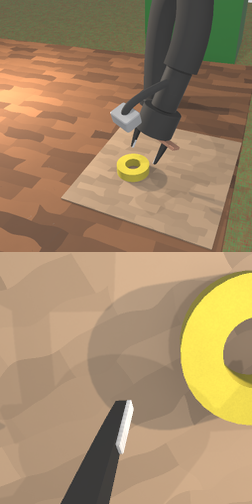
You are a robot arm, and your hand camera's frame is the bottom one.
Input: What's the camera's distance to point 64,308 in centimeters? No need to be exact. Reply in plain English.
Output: Approximately 16cm.
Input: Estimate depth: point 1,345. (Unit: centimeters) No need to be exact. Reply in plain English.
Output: 17cm from the camera.
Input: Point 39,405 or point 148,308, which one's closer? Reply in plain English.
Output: Point 148,308 sits closer.
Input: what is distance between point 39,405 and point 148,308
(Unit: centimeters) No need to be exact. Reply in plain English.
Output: The distance is about 7cm.
